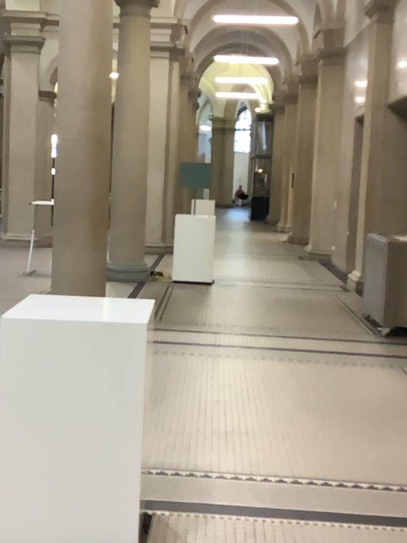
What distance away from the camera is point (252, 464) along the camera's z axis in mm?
4485

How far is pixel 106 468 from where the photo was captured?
3.29 m

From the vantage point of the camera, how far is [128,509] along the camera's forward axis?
10.8ft

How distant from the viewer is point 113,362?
326 centimetres

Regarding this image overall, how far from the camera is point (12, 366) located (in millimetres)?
3278

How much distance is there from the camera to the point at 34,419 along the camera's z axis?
328cm

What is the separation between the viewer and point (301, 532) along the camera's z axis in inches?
145

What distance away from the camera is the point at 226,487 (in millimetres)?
4152
